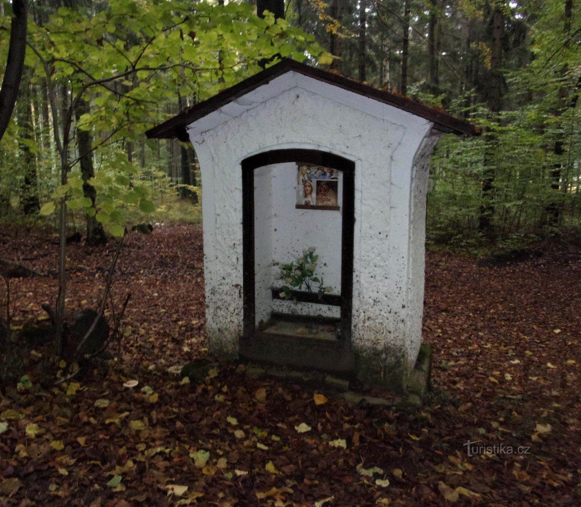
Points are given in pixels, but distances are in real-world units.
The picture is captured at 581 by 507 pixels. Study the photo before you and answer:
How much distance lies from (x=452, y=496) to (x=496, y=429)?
1.51 meters

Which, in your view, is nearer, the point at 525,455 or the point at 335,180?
the point at 525,455

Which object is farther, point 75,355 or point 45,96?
point 45,96

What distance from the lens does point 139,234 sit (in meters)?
13.4

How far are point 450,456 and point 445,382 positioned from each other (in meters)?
1.93

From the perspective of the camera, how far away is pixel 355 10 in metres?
16.6

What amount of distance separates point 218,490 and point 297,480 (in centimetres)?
61

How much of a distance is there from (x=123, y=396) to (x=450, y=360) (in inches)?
175

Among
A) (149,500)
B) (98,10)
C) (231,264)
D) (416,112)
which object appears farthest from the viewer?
(98,10)

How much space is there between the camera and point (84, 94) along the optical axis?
5.58 m

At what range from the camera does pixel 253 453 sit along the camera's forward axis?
11.4 ft

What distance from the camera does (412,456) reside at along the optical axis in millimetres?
3630

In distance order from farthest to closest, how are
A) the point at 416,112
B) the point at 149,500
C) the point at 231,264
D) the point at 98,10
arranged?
the point at 98,10 > the point at 231,264 > the point at 416,112 > the point at 149,500

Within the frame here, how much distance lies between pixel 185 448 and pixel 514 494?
8.31 feet

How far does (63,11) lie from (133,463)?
4.06 m

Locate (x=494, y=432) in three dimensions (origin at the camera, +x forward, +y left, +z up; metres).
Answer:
(4.32, -2.02, -1.77)

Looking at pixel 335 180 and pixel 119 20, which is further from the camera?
pixel 335 180

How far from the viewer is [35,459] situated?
2.94 m

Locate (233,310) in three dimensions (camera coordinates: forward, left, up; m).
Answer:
(4.91, 0.64, -0.64)

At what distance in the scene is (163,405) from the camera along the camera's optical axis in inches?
161

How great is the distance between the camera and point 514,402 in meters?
5.01

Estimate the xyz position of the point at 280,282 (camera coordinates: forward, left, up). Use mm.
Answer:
(5724, 128, -374)

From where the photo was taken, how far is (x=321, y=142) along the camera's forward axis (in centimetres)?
425
